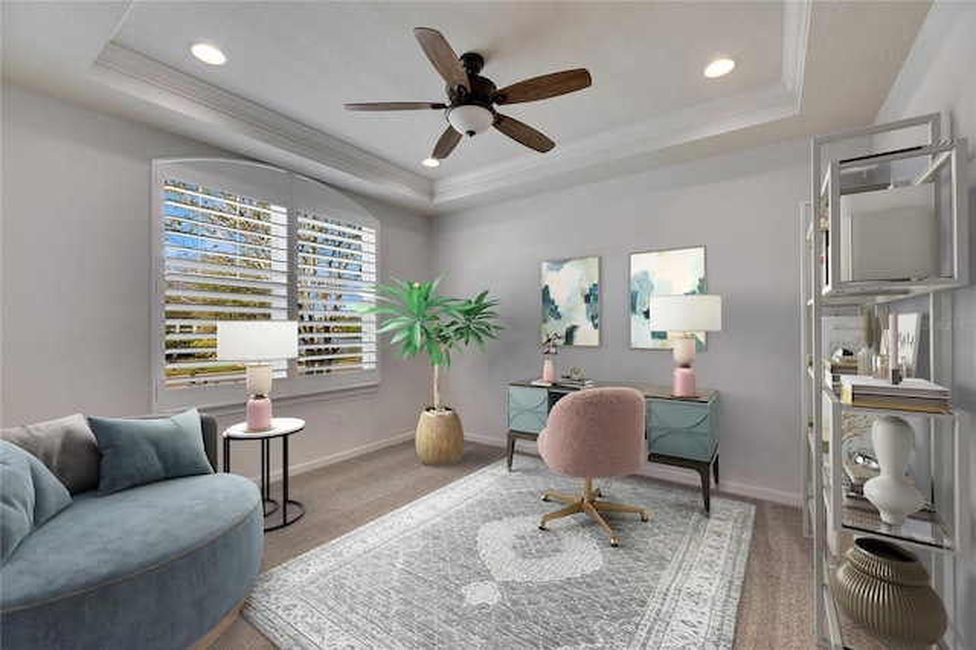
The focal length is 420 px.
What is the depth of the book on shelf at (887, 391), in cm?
130.5
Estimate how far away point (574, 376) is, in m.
3.457
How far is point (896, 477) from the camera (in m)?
1.343
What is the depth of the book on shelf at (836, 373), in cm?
183.5
